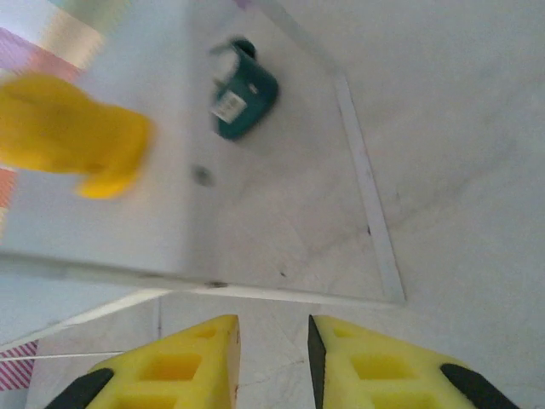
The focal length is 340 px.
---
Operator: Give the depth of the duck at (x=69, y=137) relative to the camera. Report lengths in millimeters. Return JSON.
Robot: {"estimate_mm": 116}
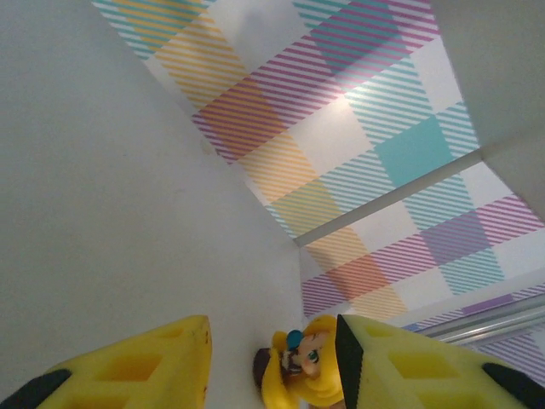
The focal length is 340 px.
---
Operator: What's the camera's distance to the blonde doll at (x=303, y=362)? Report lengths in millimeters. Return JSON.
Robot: {"estimate_mm": 160}
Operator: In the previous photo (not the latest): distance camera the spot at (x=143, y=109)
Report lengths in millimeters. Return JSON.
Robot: {"estimate_mm": 149}
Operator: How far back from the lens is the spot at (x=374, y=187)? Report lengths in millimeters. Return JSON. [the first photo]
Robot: {"estimate_mm": 245}
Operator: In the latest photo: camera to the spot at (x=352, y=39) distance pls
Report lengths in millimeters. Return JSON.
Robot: {"estimate_mm": 395}
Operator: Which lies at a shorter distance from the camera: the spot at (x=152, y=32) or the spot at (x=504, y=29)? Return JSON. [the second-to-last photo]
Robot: {"estimate": "spot at (x=152, y=32)"}
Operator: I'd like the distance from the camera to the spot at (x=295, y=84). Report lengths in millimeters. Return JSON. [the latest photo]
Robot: {"estimate_mm": 428}
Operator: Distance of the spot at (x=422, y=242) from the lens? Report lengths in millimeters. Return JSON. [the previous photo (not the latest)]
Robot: {"estimate_mm": 213}
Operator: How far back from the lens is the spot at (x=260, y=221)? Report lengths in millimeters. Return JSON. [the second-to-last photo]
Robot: {"estimate_mm": 316}
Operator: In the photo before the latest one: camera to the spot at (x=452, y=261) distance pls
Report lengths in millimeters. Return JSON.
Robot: {"estimate_mm": 198}
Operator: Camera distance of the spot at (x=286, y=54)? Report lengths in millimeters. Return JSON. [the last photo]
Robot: {"estimate_mm": 409}
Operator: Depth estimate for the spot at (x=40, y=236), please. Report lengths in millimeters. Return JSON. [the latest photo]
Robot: {"estimate_mm": 107}
